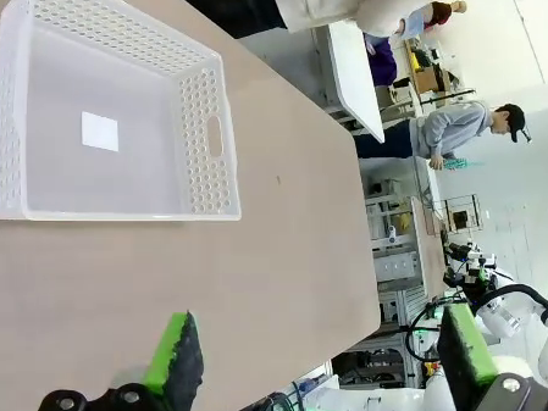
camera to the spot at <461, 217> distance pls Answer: Roughly 307.6 cm.
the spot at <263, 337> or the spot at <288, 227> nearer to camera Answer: The spot at <263, 337>.
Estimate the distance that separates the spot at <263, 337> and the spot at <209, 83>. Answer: Roughly 36.6 cm.
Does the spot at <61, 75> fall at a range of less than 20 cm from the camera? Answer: No.
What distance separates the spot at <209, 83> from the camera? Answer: Roughly 53.1 cm.
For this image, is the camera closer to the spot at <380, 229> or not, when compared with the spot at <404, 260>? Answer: No.
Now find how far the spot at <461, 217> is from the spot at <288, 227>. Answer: Roughly 267.2 cm.
